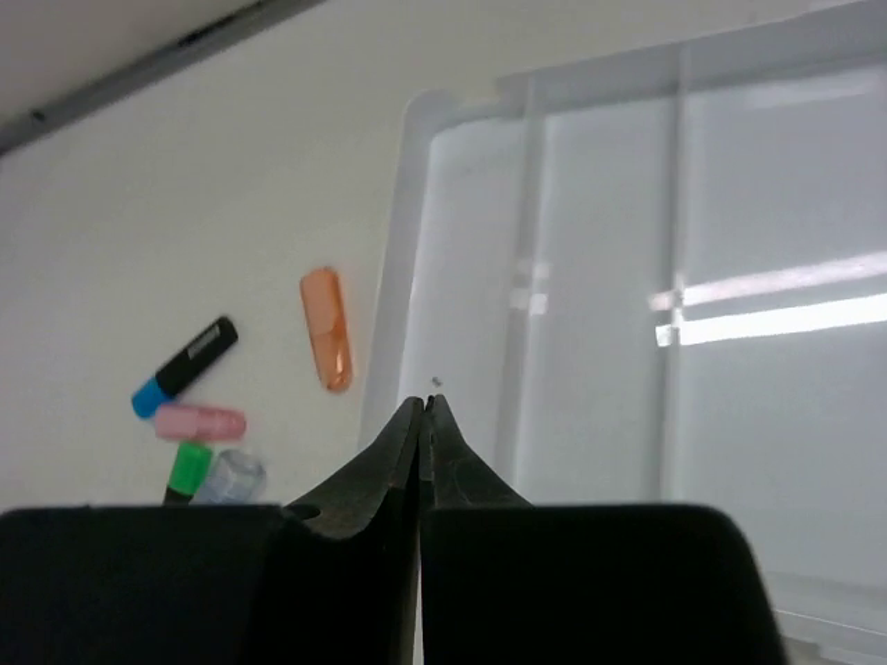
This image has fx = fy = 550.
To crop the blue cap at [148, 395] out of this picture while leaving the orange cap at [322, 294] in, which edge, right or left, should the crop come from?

Left.

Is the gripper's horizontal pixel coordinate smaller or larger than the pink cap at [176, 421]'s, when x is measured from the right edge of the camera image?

Smaller.

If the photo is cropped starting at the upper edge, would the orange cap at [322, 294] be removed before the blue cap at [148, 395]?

Yes.

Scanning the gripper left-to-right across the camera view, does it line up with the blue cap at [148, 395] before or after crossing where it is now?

Before.

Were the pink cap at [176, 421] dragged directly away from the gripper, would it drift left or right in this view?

Left.

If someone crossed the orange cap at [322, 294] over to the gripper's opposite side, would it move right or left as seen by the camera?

Right.

